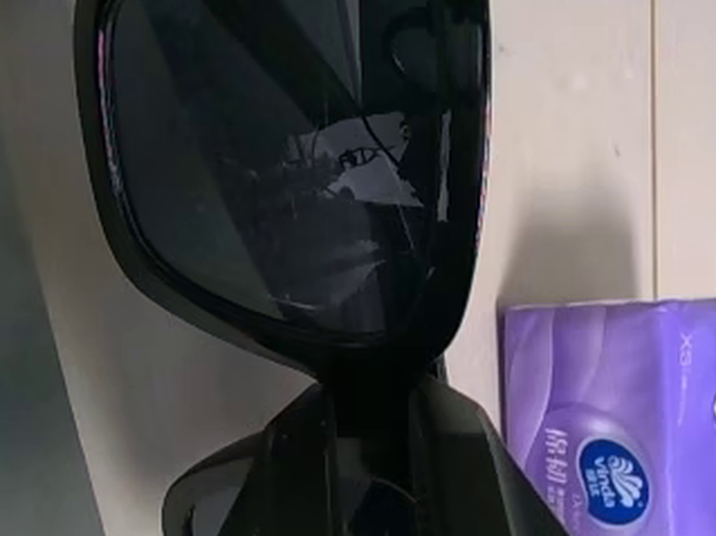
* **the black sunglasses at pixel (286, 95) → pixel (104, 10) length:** 1 inch
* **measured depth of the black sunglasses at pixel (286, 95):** 4 inches
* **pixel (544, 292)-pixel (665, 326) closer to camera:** pixel (665, 326)
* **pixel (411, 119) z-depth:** 4 inches
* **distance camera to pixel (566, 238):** 15 inches
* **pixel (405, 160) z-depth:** 4 inches
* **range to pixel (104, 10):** 4 inches
